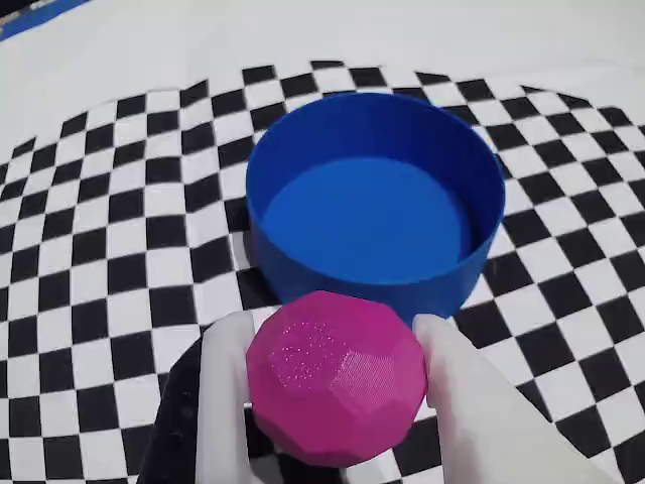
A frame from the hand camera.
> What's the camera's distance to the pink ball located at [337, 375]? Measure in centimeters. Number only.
9.7
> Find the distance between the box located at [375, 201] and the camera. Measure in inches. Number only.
10.0
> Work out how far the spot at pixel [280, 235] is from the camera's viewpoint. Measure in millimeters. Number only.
240
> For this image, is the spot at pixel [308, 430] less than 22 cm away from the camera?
Yes.
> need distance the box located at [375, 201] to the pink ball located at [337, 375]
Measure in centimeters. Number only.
16.3
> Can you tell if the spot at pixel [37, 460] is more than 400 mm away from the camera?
No.
